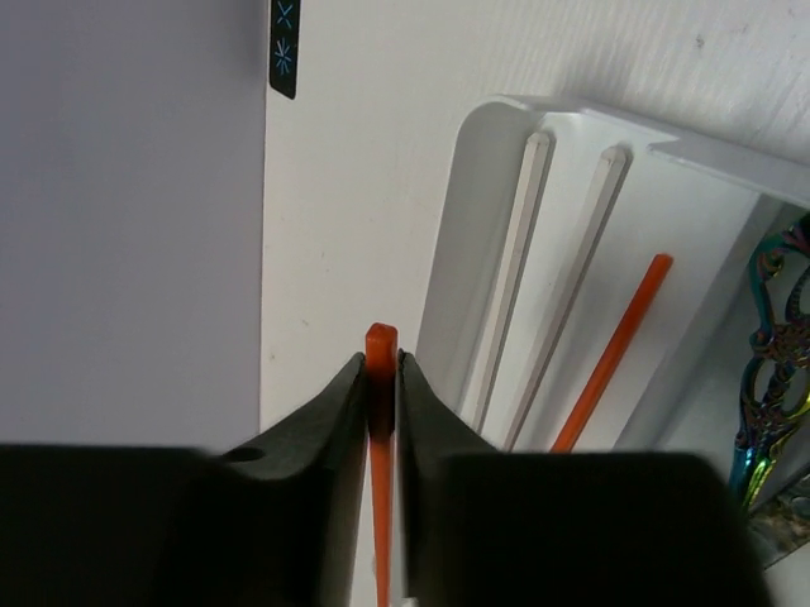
Is the target, the iridescent utensil at (768, 420), left or right of where the fingers are?
[A] right
[B] left
[A]
Give the horizontal offset in the image from the fingertips to the red-orange chopstick at (662, 262).
[A] left: 8.0 centimetres
[B] right: 8.0 centimetres
[B]
